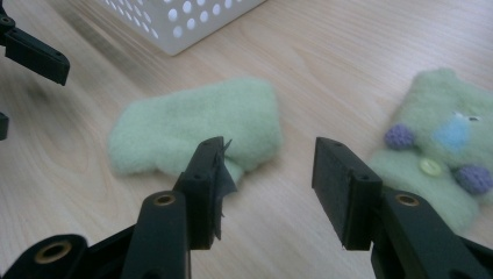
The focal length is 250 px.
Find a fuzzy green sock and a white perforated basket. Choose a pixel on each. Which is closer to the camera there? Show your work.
Fuzzy green sock: at (228, 108), depth: about 16.6 cm
White perforated basket: at (173, 21), depth: about 21.1 cm
Compare the depths: 16.6 < 21.1
Closer to the camera: fuzzy green sock
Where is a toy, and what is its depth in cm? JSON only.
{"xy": [434, 163], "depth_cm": 14.5}
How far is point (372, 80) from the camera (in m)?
0.206
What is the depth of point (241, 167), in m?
0.160
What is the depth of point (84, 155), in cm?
18.2
